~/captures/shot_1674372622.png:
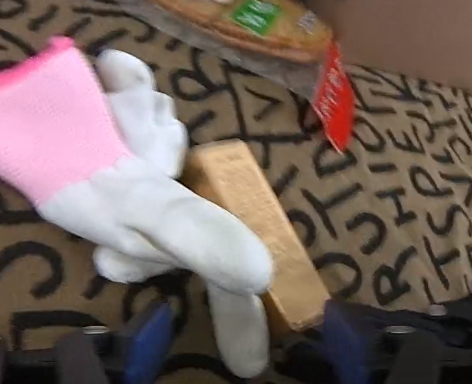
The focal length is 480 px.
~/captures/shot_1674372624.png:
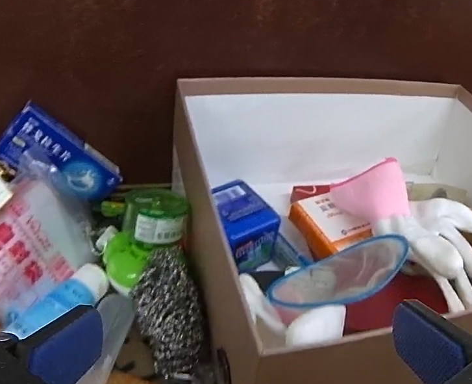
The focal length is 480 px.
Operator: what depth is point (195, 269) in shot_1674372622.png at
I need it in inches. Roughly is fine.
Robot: approximately 6 inches
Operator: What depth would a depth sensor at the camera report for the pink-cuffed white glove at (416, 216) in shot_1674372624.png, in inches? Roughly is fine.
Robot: approximately 15 inches
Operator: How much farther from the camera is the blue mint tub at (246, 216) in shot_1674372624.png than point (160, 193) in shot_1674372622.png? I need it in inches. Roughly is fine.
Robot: 8 inches
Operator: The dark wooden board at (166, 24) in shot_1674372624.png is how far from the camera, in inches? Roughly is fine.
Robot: approximately 15 inches
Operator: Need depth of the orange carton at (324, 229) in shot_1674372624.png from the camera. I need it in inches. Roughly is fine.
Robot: approximately 16 inches
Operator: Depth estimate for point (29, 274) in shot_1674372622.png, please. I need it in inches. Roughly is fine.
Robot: approximately 7 inches
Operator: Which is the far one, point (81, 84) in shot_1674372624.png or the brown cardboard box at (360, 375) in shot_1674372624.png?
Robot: point (81, 84) in shot_1674372624.png
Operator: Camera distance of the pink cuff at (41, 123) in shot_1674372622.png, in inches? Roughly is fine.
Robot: approximately 7 inches
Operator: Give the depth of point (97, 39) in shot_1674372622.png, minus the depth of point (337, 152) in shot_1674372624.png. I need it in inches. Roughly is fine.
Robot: -10 inches
